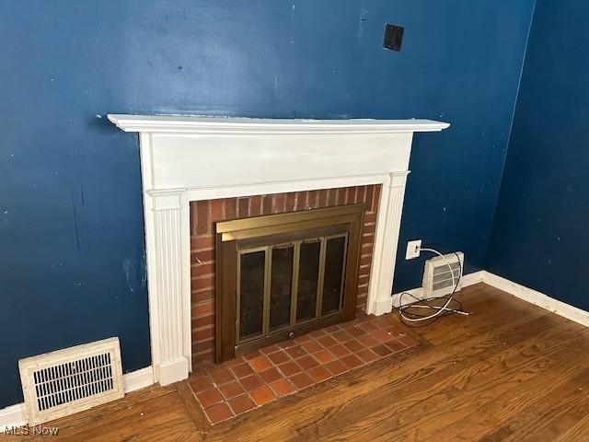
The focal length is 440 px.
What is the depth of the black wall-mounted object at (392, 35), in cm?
213.1
